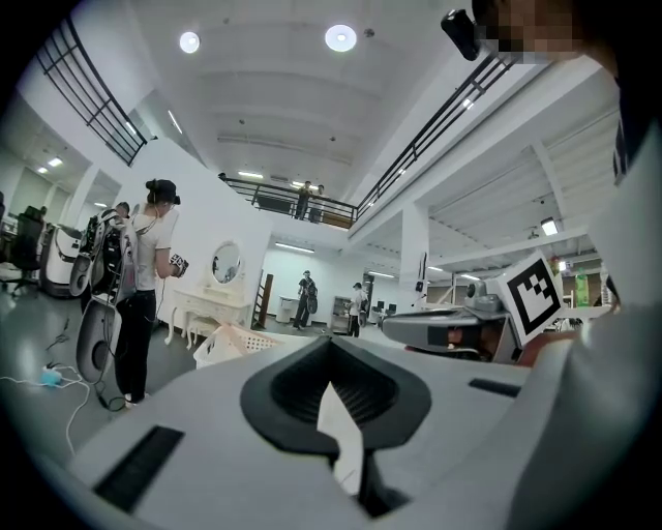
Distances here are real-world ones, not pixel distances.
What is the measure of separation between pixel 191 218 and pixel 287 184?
5440 millimetres

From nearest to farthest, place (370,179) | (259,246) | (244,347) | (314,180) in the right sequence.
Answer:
(244,347)
(259,246)
(370,179)
(314,180)

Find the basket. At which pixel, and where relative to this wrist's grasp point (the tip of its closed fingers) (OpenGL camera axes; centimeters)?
(240, 342), offset (-32.6, -23.1, -36.6)

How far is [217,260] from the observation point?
2.026 meters

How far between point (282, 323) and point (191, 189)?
386.3cm

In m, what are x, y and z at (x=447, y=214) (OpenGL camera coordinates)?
(1.951, 0.792, -2.177)

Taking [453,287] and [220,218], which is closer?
[453,287]

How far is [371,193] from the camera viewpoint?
374.8cm

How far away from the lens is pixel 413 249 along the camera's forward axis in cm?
167.1

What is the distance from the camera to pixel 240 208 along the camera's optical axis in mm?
2224

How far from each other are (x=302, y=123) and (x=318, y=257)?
4.376 metres

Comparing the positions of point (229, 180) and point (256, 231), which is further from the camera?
point (229, 180)

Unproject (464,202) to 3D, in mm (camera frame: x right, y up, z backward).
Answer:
(1948, 867, -1754)

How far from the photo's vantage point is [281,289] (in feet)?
15.768

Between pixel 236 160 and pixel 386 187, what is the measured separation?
6519 mm

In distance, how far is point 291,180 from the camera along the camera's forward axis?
648.9cm

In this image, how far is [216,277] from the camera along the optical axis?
1986 mm

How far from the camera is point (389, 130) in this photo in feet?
10.056
